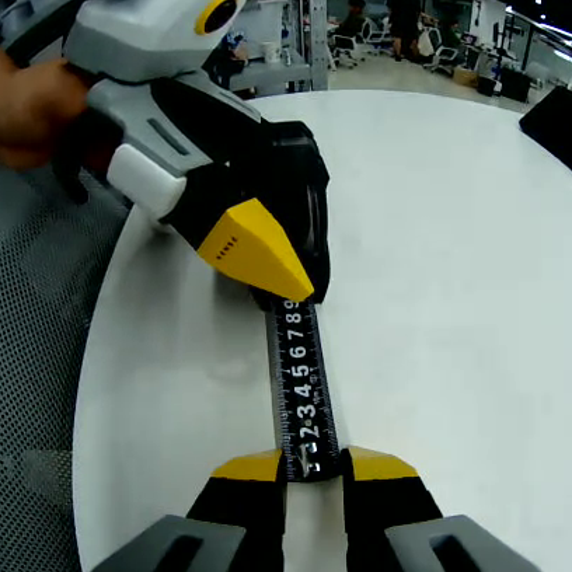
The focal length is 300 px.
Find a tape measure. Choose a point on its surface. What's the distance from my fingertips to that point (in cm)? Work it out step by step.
Where the fingertips would meet: at (314, 446), depth ≈ 12.5 cm
Tape measure: at (304, 422), depth ≈ 12.0 cm
Ahead = object depth − fingertip depth = 12.0 − 12.5 = -0.5 cm
Right of the fingertips ≈ -0.5 cm
Down from the fingertips ≈ -1.4 cm
Distance = √(ahead² + right² + down²) = √((-0.5)² + (-0.5)² + (-1.4)²) = 1.6 cm
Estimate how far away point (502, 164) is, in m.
0.26
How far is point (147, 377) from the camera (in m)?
0.15
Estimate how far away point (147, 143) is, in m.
0.09
